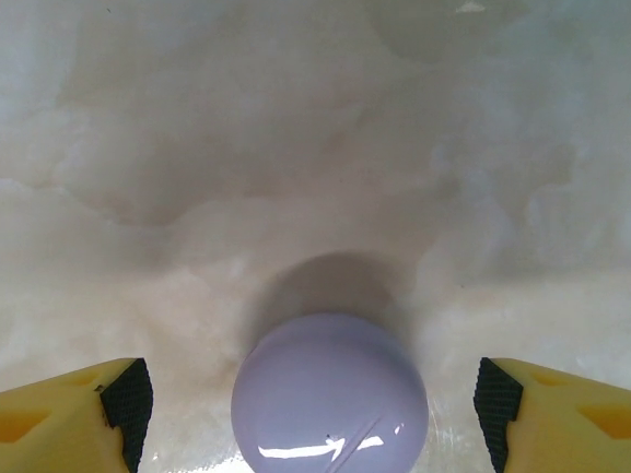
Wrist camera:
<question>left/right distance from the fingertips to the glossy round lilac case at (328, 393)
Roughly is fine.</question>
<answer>right 3 mm</answer>
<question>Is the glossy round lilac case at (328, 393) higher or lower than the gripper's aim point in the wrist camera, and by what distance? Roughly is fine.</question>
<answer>down 8 mm</answer>
